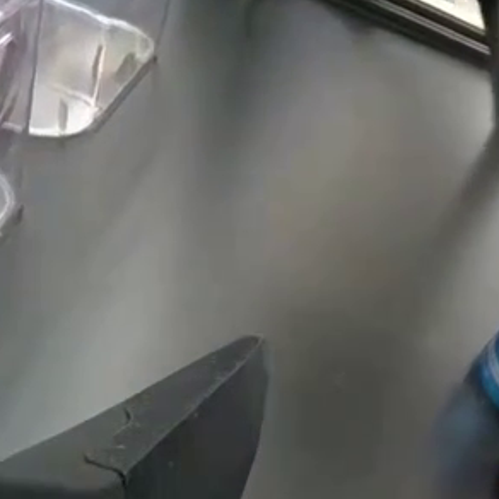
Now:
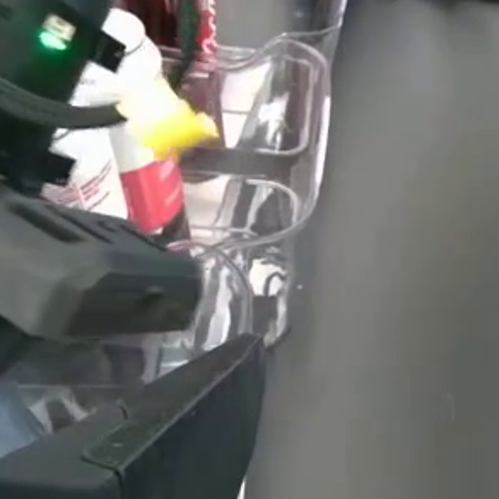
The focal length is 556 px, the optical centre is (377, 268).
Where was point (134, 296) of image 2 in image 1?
moved
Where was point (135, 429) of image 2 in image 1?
on the gripper
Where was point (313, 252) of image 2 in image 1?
out of view
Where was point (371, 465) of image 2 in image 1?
out of view
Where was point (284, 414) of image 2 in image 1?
out of view
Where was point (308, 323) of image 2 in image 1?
out of view
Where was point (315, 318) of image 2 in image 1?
out of view
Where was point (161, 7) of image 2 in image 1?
out of view
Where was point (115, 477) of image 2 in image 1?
on the gripper
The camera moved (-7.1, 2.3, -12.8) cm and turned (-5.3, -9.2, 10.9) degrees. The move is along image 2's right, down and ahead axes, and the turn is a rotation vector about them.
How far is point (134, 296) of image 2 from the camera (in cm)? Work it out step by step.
Same point in image 1: it moved, so can't triangulate
Depth ≈ 14.2 cm
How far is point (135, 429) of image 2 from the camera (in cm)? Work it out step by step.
Same point in image 1: it moves with the camera, so can't triangulate
Depth ≈ 6.6 cm
